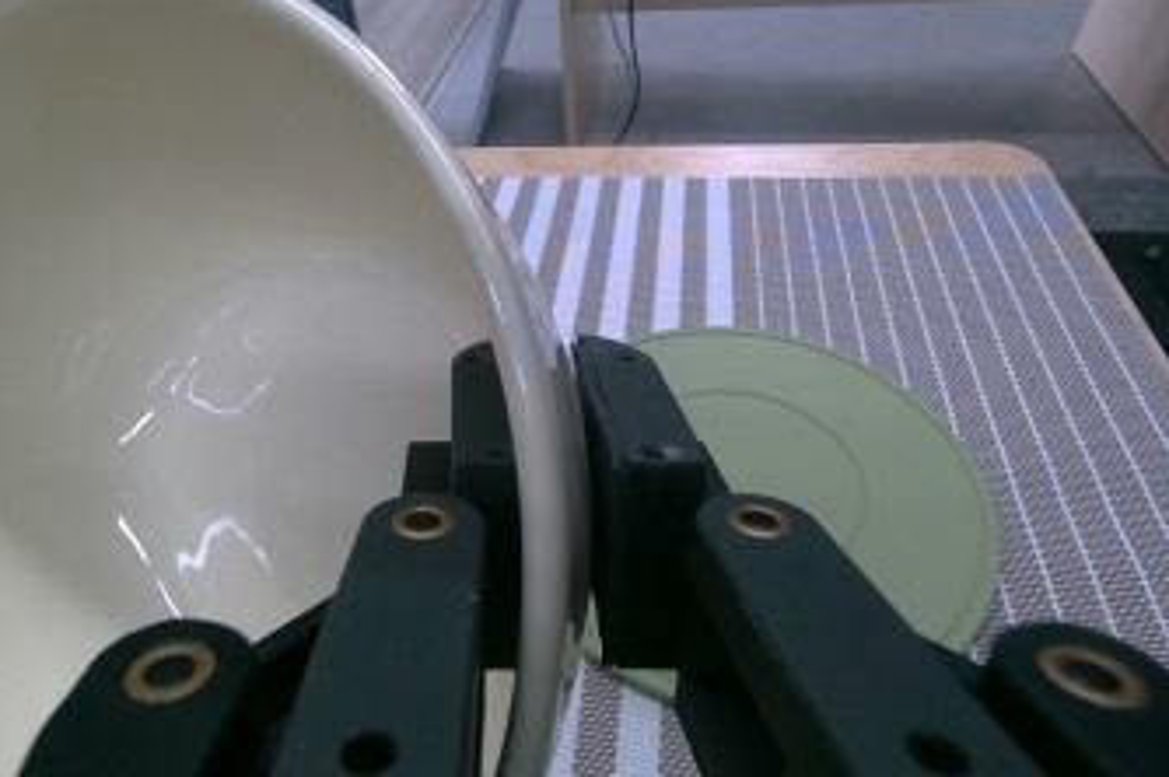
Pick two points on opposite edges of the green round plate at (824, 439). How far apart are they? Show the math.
Actual size ≈ 13.7 cm
Opposite edges: (682, 334), (995, 575)
Apparent size = √((995 − 682)² + (575 − 334)²) = 395 px
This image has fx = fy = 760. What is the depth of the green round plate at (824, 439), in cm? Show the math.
Depth = focal length × actual size / apparent size = 760 × 13.7 / 395 = 26.4 cm
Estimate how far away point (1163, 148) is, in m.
1.49
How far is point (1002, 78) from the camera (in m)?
1.76
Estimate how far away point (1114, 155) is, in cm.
149.9
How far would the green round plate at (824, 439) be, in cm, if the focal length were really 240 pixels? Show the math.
Depth = focal length × actual size / apparent size = 240 × 13.7 / 395 = 8.3 cm
